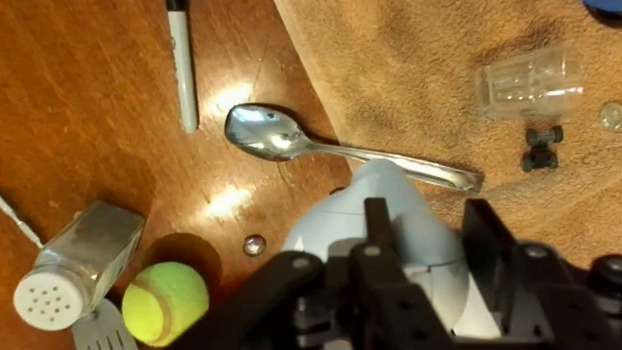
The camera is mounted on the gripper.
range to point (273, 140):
37 cm.
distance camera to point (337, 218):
18 cm.
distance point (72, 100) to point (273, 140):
15 cm.
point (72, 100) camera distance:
37 cm.
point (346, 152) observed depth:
37 cm.
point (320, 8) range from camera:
34 cm.
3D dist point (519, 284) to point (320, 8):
27 cm.
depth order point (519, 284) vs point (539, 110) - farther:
Point (539, 110).
